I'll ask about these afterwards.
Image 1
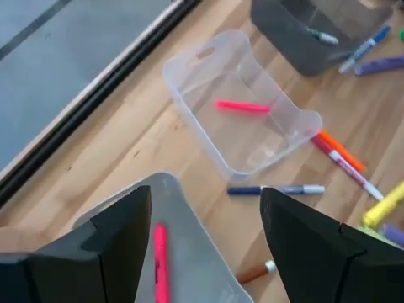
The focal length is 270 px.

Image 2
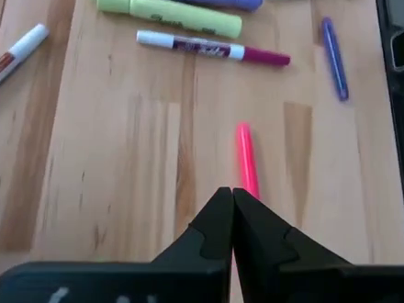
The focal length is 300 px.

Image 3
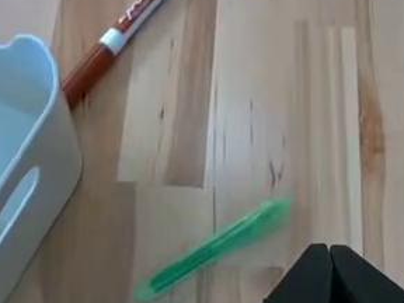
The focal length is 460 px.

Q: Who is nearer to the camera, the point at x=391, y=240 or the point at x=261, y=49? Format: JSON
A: {"estimate": "point at x=391, y=240"}
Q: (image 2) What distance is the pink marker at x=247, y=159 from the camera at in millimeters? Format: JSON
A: {"estimate_mm": 236}
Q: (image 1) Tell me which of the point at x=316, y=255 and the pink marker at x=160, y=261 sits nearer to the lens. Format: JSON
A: {"estimate": "point at x=316, y=255"}
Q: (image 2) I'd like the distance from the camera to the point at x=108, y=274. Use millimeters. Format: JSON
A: {"estimate_mm": 34}
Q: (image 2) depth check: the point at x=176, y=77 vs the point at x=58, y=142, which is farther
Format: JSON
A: {"estimate": "point at x=176, y=77"}
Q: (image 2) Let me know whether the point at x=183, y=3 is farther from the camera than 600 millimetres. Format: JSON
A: {"estimate": false}
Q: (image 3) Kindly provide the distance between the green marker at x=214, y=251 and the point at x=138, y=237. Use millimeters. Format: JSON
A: {"estimate_mm": 38}
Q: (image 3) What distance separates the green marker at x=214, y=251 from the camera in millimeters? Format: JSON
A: {"estimate_mm": 229}
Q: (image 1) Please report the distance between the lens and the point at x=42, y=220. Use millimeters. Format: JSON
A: {"estimate_mm": 373}
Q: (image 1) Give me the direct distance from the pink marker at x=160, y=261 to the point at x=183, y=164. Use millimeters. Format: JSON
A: {"estimate_mm": 140}
